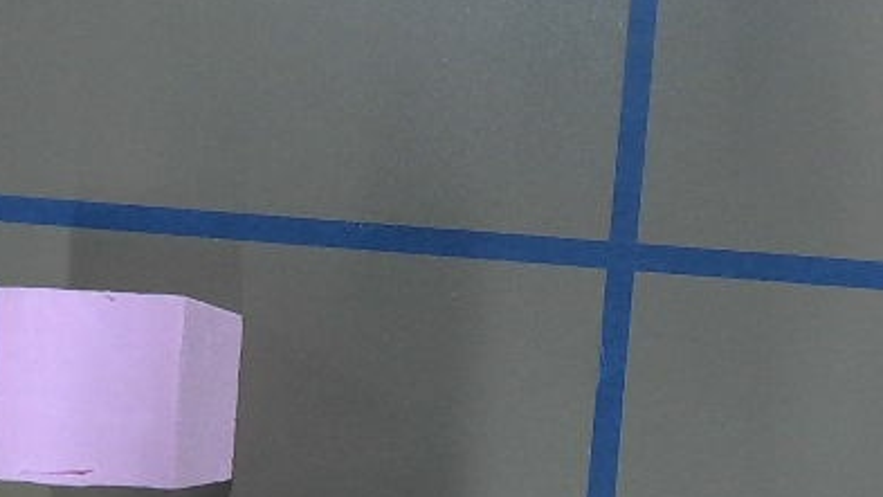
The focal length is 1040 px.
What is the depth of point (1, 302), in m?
0.324
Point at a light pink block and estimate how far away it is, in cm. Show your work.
Position in the image: (111, 390)
Endpoints: (105, 485), (116, 292)
Size in the image = sqrt((116 - 105)^2 + (485 - 292)^2) = 193 px
Actual size ≈ 6.0 cm
Depth = focal length * actual size / size in the image = 1040 * 6.0 / 193 = 32.3 cm
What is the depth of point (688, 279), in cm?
37.4
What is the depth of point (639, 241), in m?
0.376
